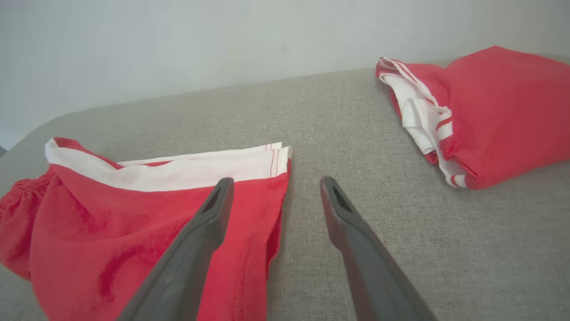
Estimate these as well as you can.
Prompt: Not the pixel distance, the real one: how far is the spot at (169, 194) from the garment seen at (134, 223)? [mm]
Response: Approximately 32 millimeters.

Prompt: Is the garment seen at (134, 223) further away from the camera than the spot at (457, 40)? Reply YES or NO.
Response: NO.

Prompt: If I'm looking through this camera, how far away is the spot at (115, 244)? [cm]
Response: Approximately 14.6 centimeters.

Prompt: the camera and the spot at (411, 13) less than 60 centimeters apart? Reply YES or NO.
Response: YES.

